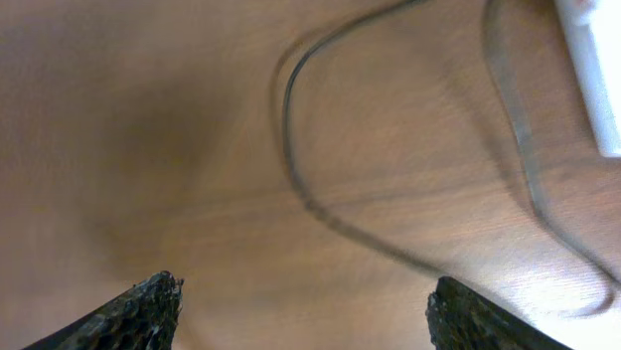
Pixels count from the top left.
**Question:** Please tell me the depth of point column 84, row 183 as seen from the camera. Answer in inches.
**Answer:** 12.2 inches

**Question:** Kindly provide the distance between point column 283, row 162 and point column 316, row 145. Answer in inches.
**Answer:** 1.3 inches

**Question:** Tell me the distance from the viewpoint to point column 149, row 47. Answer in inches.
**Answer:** 12.3 inches

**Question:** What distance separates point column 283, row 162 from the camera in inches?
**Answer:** 11.4 inches

